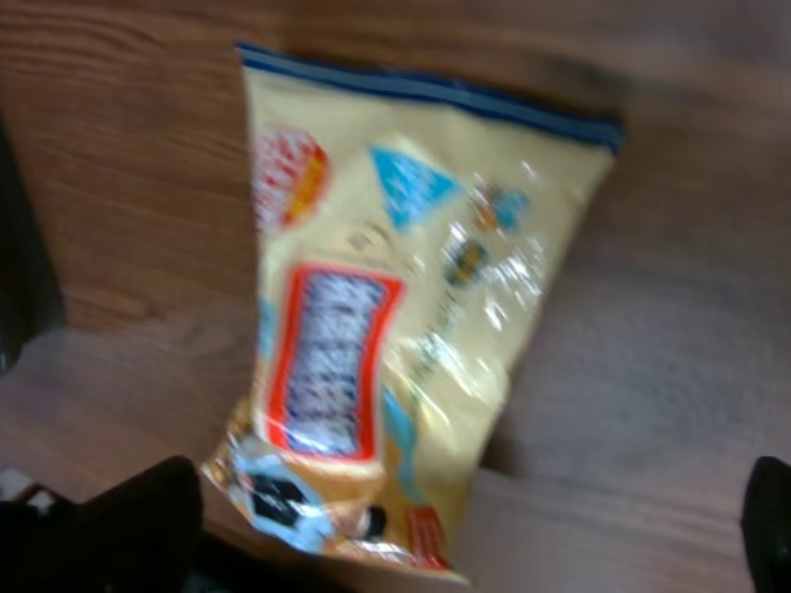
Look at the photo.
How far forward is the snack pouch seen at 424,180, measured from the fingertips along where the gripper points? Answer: Moving straight along its axis, the tool tip reaches the level of the snack pouch seen at 424,180 after 3.9 in.
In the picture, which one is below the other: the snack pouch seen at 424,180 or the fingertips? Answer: In the picture, the fingertips are below the snack pouch seen at 424,180.
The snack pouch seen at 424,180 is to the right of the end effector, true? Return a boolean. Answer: False
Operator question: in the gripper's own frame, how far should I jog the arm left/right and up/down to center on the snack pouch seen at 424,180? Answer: The in-plane displacement from the gripper axis to the snack pouch seen at 424,180 amounts to 0.4 in to the left and 1.2 in up.
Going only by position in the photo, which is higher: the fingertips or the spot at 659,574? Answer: In the photo, the fingertips appear higher than the spot at 659,574.
